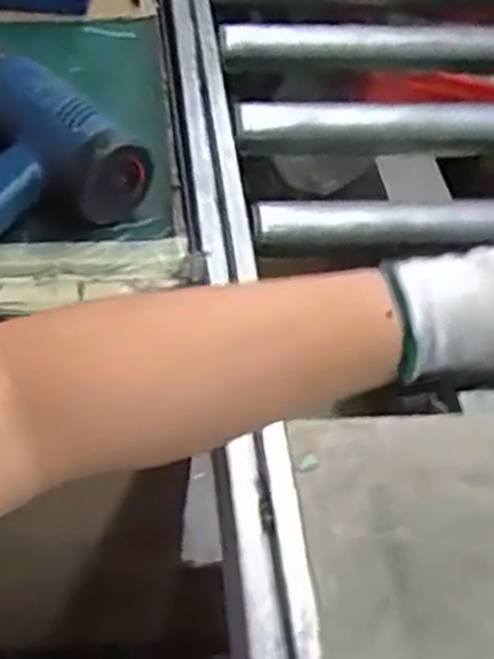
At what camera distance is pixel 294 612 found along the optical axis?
1.574 feet

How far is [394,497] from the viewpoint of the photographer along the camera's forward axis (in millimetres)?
538

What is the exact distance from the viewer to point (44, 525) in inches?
30.85

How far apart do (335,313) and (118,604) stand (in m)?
0.615

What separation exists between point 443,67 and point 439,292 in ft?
2.392

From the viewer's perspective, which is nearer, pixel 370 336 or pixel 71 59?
pixel 370 336

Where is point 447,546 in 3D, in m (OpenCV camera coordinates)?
(0.118, 0.127, 0.517)

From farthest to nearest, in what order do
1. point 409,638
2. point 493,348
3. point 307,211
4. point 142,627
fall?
point 142,627, point 307,211, point 409,638, point 493,348

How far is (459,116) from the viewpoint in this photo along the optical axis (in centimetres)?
88.3

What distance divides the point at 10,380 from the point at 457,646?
286mm

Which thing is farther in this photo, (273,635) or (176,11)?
(176,11)

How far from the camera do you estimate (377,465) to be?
0.554 metres

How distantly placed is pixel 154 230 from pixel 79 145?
87 mm

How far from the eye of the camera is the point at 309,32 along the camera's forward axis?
96.9 cm

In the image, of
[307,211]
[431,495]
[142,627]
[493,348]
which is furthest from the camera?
[142,627]

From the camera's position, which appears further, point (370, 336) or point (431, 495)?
point (431, 495)

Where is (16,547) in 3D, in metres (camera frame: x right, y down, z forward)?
(-0.215, 0.203, 0.803)

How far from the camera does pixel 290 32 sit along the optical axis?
96.9 cm

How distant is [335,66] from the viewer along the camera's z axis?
0.993 metres

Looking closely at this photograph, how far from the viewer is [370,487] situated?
0.543 meters

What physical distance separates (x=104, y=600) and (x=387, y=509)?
441 millimetres

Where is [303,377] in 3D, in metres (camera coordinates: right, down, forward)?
(0.023, 0.020, 0.365)
